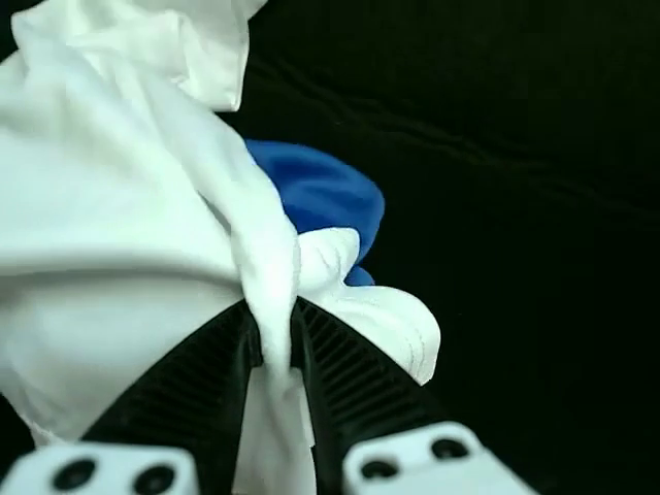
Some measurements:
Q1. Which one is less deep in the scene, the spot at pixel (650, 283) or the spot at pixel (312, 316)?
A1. spot at pixel (312, 316)

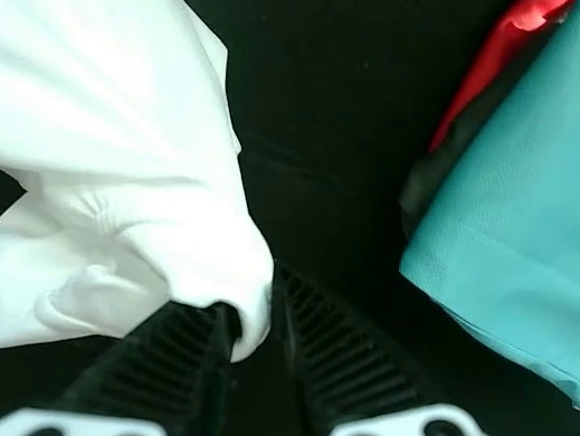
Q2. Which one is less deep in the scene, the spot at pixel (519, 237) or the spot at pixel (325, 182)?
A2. spot at pixel (519, 237)

